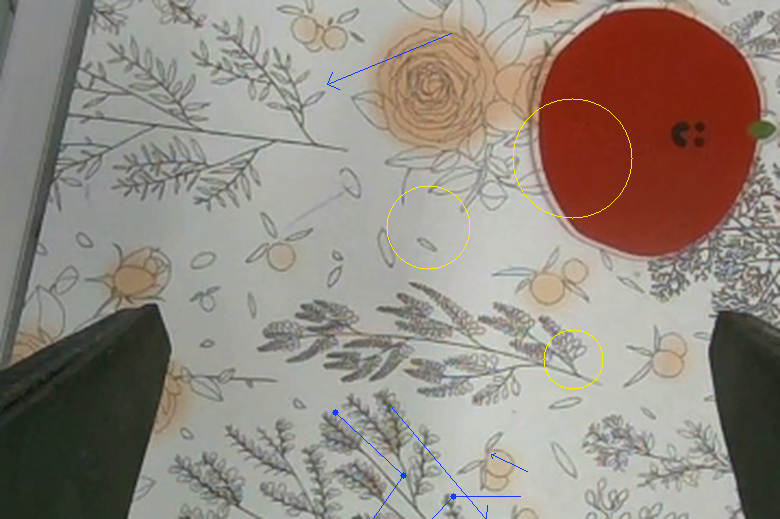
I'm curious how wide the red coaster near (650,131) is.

7.6 cm

